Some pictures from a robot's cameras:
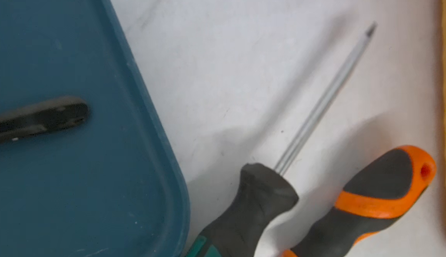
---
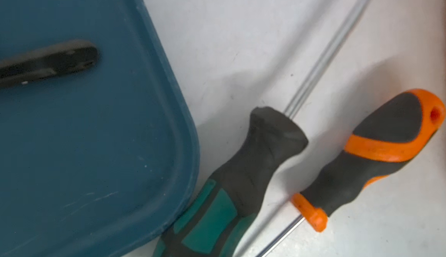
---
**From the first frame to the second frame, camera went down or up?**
down

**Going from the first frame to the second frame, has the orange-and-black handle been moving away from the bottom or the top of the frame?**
the bottom

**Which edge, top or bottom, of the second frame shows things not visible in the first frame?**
bottom

